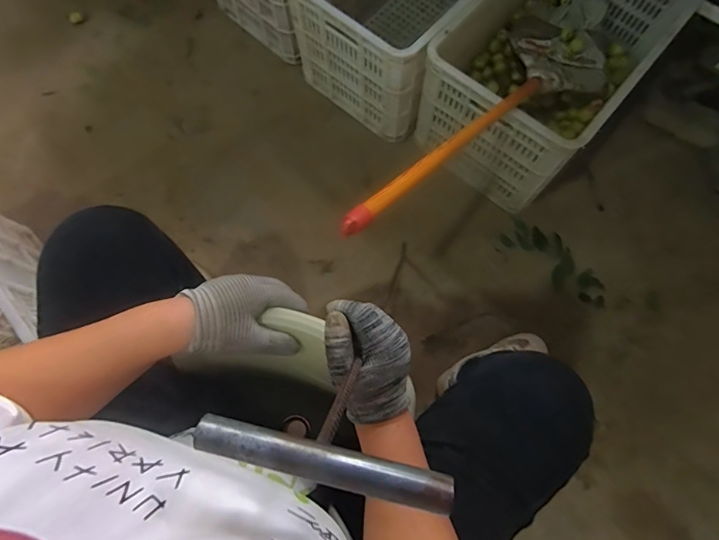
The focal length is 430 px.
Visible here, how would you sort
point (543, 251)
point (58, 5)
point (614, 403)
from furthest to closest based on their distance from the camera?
point (58, 5)
point (543, 251)
point (614, 403)

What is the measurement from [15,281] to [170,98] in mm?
625

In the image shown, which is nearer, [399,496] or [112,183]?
[399,496]

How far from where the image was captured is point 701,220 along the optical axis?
105.5 centimetres

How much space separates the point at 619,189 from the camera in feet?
3.841

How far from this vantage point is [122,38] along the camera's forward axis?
3.975 ft

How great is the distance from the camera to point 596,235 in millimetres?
1091

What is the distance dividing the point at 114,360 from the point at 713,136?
4.489ft

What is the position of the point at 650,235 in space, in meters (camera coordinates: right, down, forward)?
(0.732, -0.086, 1.093)

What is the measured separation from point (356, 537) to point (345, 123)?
2.957 ft

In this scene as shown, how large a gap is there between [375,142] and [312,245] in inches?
11.32

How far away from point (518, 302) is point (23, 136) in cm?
133.2

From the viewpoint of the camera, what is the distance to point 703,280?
3.573 feet

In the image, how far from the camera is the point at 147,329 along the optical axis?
1.323 feet

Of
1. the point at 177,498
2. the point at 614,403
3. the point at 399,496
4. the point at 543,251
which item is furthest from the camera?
the point at 543,251

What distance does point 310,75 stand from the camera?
1.154 m

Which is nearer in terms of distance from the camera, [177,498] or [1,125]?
[177,498]

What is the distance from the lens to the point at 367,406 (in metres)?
0.391

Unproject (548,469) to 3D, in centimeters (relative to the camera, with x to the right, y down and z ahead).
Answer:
(20.9, 22.0, 47.9)

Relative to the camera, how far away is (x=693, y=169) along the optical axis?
1.106m

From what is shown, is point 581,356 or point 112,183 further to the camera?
point 112,183

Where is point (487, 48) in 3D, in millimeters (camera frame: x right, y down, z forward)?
(317, -546, 1074)

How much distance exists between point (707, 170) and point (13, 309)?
5.011 feet
